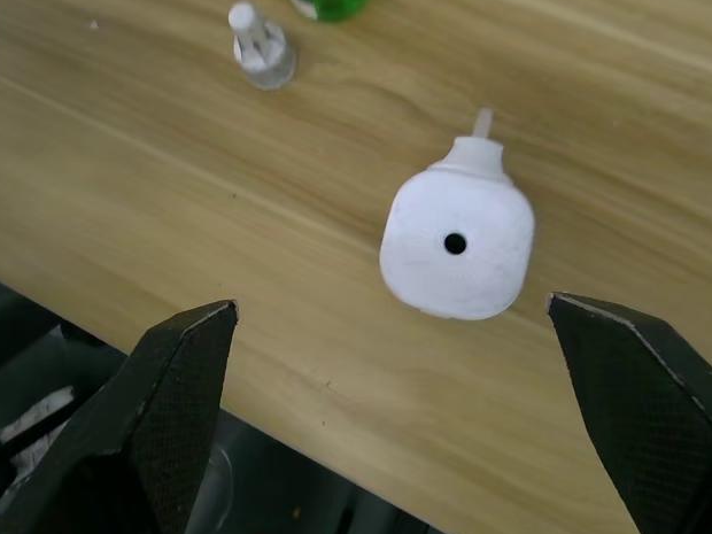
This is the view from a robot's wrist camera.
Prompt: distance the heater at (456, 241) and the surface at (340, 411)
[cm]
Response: ~12.3 centimetres

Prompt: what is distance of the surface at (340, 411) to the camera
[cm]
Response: ~24.5 centimetres

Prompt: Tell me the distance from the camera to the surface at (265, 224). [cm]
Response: ~25.3 centimetres

